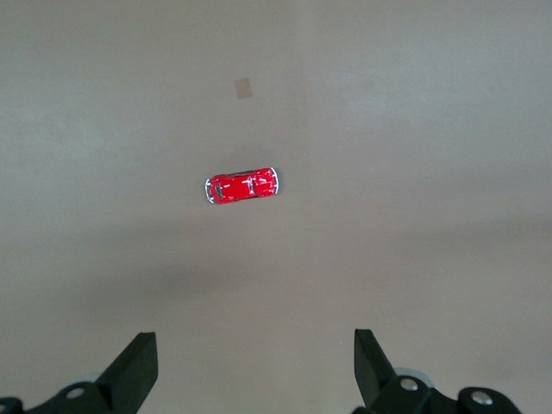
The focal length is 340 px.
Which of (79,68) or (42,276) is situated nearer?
(79,68)

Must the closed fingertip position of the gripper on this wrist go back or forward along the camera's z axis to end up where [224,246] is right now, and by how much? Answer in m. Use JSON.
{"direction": "forward", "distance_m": 0.408}

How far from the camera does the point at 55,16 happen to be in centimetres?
50.2

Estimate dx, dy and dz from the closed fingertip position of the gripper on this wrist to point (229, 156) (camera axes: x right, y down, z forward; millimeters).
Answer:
(-69, -151, 381)

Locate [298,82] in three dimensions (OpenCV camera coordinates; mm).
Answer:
(32, -202, 526)

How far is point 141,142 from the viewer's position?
1.765 ft

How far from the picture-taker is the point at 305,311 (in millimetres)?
596

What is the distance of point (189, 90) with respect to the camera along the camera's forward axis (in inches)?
20.67

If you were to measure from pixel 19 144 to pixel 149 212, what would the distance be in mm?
231

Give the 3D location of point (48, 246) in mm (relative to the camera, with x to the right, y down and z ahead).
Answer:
(-392, 60, 565)

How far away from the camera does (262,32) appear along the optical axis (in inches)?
20.11

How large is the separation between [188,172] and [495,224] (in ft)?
1.743

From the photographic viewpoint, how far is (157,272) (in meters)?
0.578

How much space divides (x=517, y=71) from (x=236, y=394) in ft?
2.418

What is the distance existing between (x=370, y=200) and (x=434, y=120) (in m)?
0.164

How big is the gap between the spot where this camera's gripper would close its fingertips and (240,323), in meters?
0.460

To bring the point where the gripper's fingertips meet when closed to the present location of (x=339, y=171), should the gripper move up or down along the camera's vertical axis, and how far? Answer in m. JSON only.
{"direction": "up", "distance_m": 0.128}

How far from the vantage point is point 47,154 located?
1.765 ft

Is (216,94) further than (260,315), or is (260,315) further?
(260,315)

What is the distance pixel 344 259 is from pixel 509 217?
293mm

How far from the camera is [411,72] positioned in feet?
1.726

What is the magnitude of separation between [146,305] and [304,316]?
28.1cm

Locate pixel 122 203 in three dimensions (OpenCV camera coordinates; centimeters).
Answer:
(-26.0, -1.3, 55.5)

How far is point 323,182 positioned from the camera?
1.822 feet
